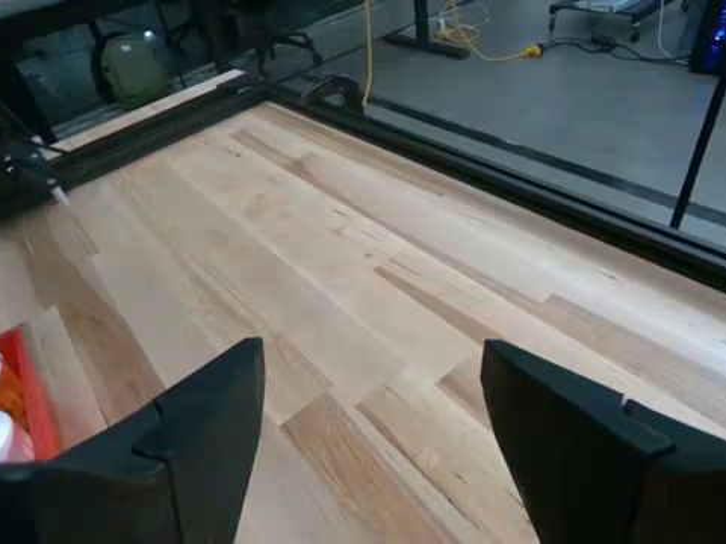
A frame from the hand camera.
If you stood in front of the camera, facing it, which way, left or right, would you turn your head to look straight at the red basket @ (8, 342)? Answer: Right.
Suppose the red basket @ (8, 342) gets flicked horizontally so it leaves the picture as soon as possible. Does it go right or left? Answer: Left.
